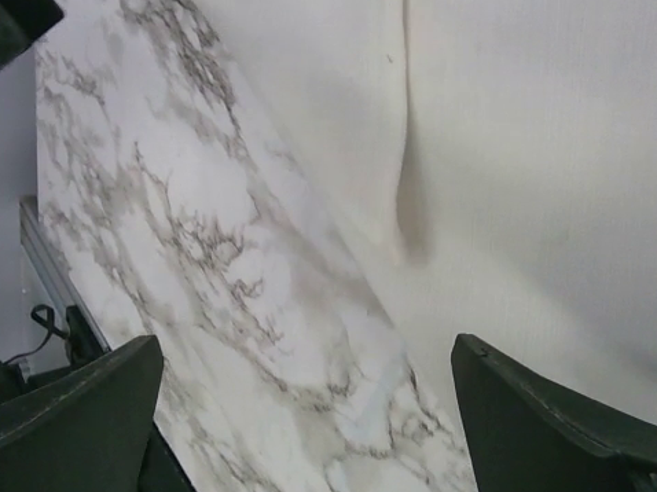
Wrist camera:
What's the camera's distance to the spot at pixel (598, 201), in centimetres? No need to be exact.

16 cm.

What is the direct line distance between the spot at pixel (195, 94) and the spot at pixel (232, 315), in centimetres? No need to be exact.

13 cm.

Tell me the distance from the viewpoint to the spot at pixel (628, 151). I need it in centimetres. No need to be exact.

15 cm.

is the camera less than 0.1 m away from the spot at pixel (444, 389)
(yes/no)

No.

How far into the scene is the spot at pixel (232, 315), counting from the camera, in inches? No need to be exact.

13 in.

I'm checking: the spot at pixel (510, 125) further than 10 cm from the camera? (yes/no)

Yes.

